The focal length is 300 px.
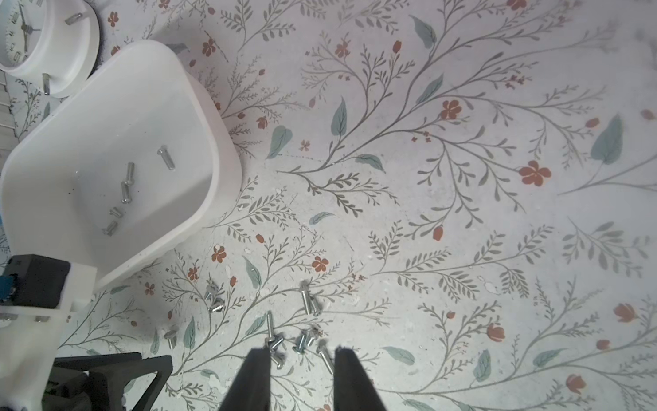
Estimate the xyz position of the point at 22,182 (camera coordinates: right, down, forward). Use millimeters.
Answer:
(-325, -23, 284)

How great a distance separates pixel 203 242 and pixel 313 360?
0.496 feet

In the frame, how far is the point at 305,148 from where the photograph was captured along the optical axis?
0.911 feet

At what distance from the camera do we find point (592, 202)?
234 millimetres

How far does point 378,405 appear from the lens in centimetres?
7.4

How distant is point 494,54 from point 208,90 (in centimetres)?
26.3

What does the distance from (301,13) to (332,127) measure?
4.33 inches

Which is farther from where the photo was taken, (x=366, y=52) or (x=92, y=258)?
(x=92, y=258)

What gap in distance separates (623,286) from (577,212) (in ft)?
0.18

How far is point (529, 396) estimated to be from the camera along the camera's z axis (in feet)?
0.79

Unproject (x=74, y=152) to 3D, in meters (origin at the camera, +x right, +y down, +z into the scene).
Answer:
(-0.285, -0.055, 0.306)

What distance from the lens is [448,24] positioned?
255 millimetres

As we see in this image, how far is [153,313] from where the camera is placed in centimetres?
30.9

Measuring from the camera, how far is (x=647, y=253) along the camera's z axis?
0.748 feet

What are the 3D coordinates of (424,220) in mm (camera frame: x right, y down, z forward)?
(78, 11, 256)

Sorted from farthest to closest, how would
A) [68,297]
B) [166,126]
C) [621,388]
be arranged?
[166,126] > [621,388] > [68,297]

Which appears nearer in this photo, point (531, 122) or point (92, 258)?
point (531, 122)

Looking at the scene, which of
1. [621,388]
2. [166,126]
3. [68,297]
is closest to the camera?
[68,297]

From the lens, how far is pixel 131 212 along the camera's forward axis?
315mm

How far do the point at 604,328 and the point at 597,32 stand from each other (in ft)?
0.65

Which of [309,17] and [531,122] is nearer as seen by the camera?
[531,122]

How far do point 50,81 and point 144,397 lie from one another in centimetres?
33.4

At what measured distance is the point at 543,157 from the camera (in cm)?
24.1
